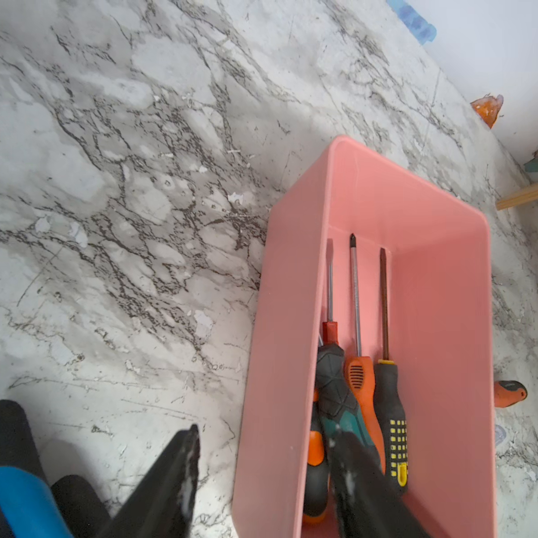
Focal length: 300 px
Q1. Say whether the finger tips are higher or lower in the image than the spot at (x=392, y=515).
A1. Higher.

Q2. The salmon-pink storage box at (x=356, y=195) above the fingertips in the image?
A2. Yes.

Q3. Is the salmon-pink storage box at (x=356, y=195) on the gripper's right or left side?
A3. Right.

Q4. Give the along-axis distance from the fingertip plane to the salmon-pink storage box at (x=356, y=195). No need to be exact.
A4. ~6 in.

